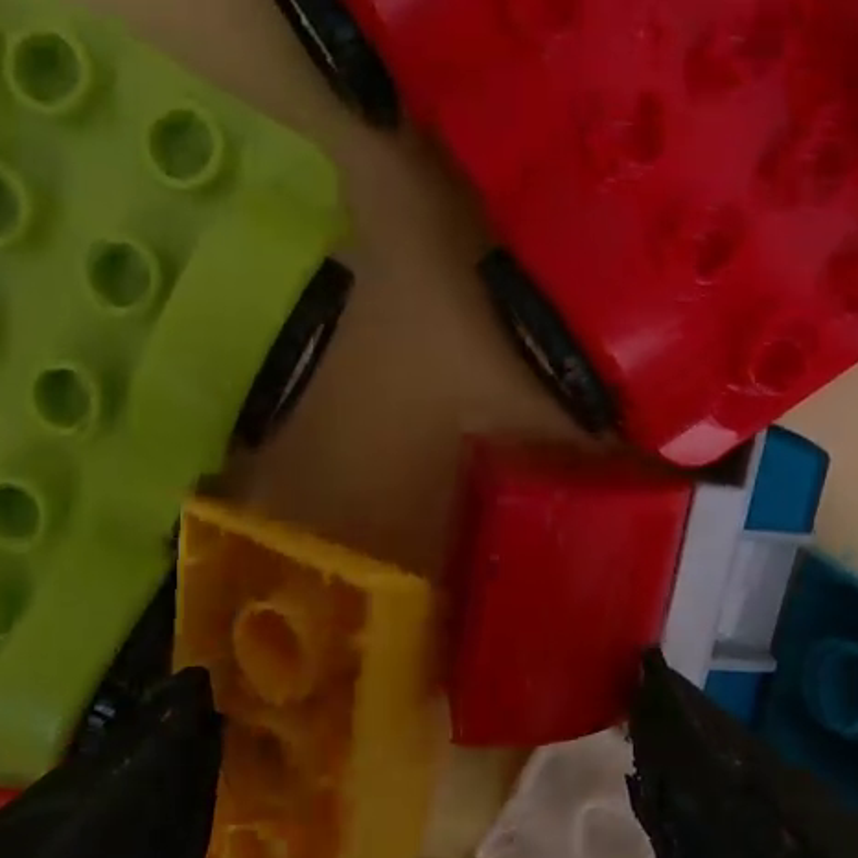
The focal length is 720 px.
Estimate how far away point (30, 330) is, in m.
0.089
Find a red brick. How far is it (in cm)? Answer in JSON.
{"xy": [568, 590], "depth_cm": 8.8}
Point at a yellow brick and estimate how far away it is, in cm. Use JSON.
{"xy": [277, 645], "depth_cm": 8.8}
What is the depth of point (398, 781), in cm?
9.4
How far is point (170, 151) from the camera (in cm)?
8.5
